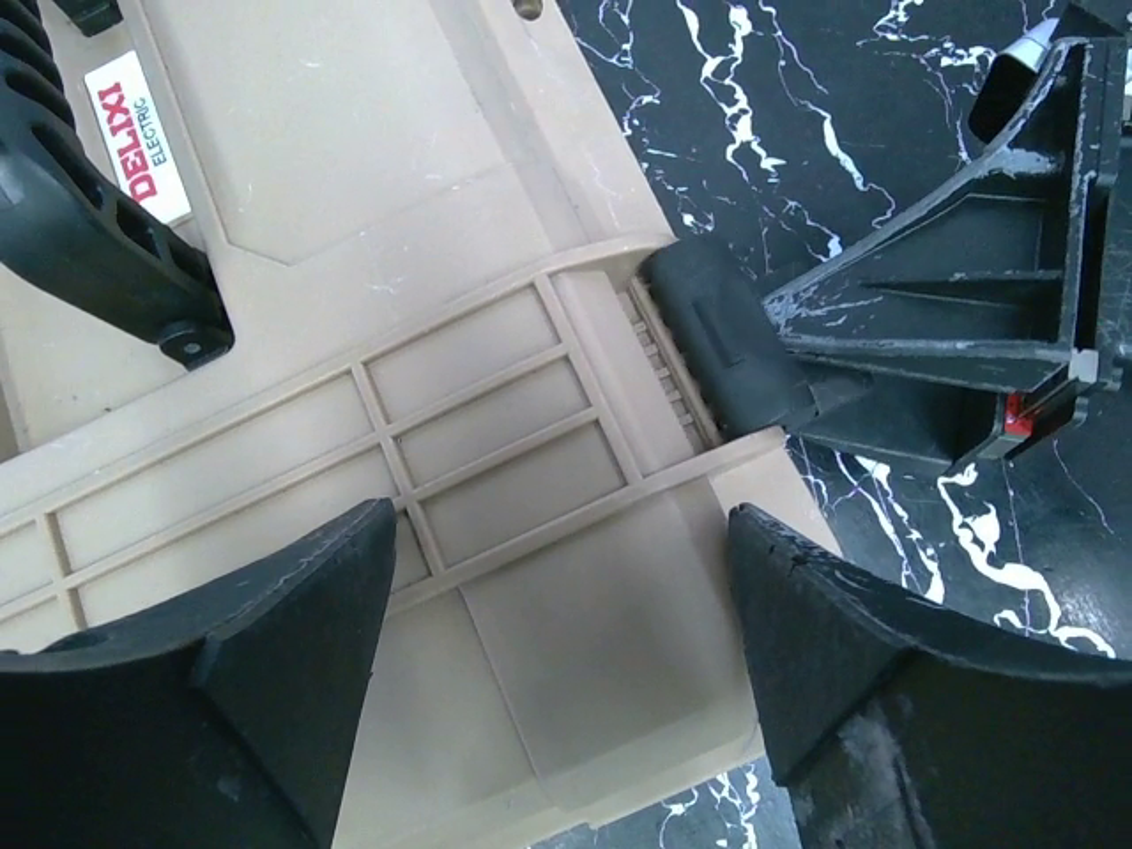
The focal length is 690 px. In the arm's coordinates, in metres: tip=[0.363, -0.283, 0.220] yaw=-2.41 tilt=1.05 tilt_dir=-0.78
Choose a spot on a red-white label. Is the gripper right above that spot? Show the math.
Red-white label: pixel (131, 128)
Spot straight below the gripper: (559, 520)
Error right in the picture: about -0.132 m
Error up in the picture: about 0.115 m
Picture right, in the arm's axes = (cos(yaw), sin(yaw)) = (cos(-2.41), sin(-2.41)) = (-0.744, -0.668)
Picture up, in the arm's axes = (-sin(yaw), cos(yaw)) = (0.668, -0.744)
Move = error right * picture right + error up * picture up = -0.132 * (-0.744, -0.668) + 0.115 * (0.668, -0.744) = (0.175, 0.003) m
New position = tip + move = (0.363, -0.283) + (0.175, 0.003) = (0.538, -0.280) m
Distance to move = sqrt(0.175^2 + 0.003^2) = 0.175 m
Lined up (within 0.02 m)? 0.175 >= 0.02, so no
